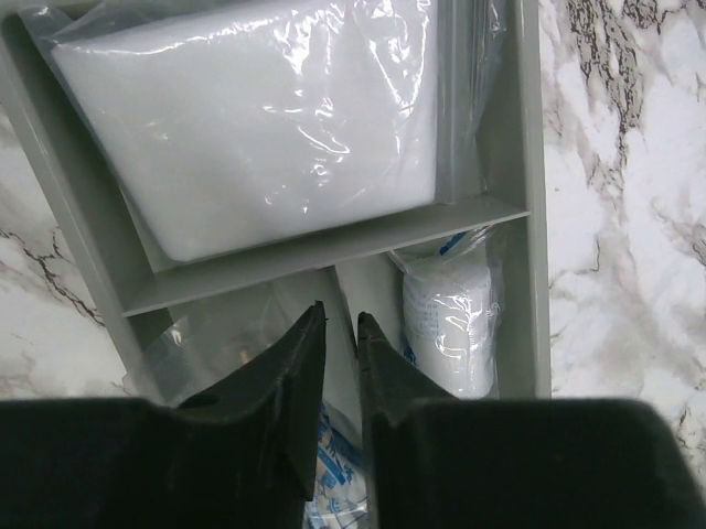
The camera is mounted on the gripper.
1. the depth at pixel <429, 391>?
3.2 inches.
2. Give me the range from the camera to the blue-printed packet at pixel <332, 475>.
6.8 inches.
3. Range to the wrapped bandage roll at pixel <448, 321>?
6.0 inches.
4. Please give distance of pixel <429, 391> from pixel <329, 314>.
4.0 inches.
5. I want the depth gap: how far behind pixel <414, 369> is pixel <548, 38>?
2.5 inches.
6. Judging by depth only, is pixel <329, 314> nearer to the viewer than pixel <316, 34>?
No.
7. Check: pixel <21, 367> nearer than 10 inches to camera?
Yes.
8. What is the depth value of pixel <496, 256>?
5.9 inches.
